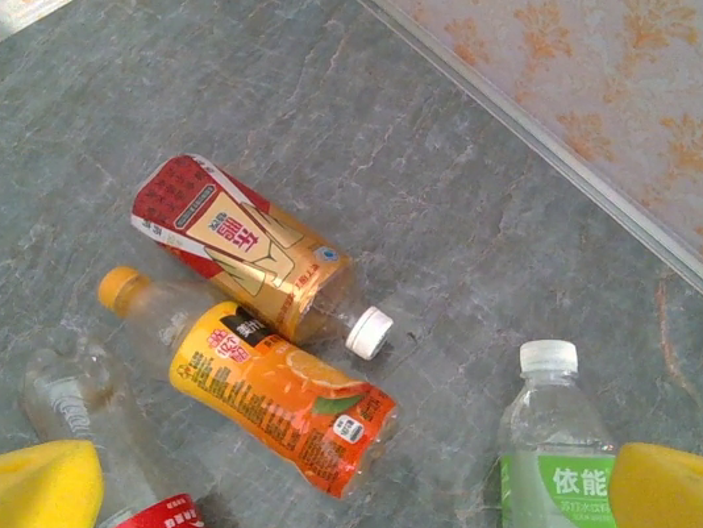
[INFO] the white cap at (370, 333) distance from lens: 30.5 cm
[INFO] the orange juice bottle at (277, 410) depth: 27.7 cm
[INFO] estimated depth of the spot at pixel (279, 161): 41.1 cm
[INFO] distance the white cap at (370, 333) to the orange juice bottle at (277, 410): 7.0 cm
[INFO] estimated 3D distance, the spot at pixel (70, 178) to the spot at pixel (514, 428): 38.4 cm
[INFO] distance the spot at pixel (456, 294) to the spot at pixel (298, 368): 12.9 cm
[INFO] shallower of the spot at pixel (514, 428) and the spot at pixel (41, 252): The spot at pixel (514, 428)
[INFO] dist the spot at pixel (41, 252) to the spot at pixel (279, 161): 19.7 cm
